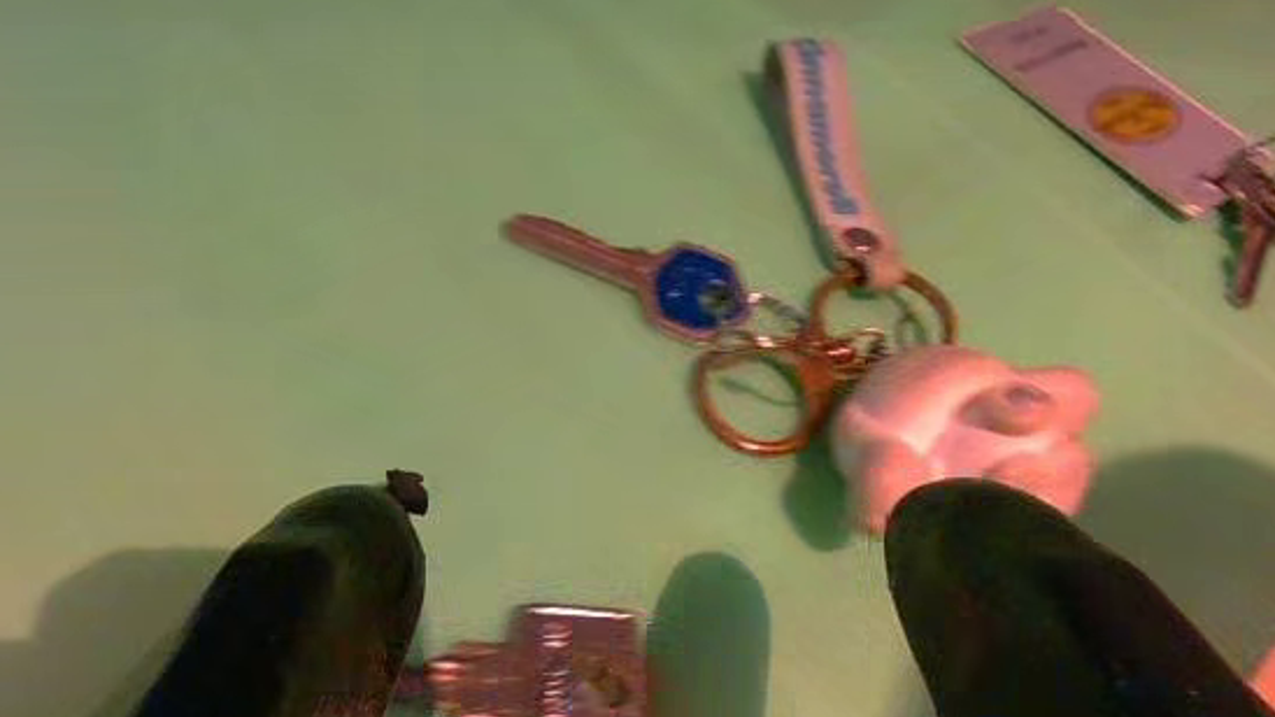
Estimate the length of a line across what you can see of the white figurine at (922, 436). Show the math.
Physical span ≈ 4.4 cm
Endpoints: (831, 445), (1091, 420)
Span in the image = √((1091 - 831)² + (445 - 420)²) = 261 px
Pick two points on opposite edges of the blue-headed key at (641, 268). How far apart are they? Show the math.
Physical span ≈ 4.7 cm
Endpoints: (535, 215), (741, 318)
Span in the image = √((741 - 535)² + (318 - 215)²) = 230 px
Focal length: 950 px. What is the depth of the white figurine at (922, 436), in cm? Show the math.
Distance = focal length · physical span / span in the image = 950 · 4.4 / 261 = 16.0 cm
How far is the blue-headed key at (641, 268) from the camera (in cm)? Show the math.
Distance = focal length · physical span / span in the image = 950 · 4.7 / 230 = 19.4 cm
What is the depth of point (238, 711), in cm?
6.5
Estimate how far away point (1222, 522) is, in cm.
19.0
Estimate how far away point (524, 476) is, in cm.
16.3
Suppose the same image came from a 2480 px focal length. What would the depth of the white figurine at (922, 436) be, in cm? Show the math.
Distance = focal length · physical span / span in the image = 2480 · 4.4 / 261 = 41.8 cm
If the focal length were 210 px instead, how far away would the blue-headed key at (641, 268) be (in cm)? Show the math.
Distance = focal length · physical span / span in the image = 210 · 4.7 / 230 = 4.3 cm
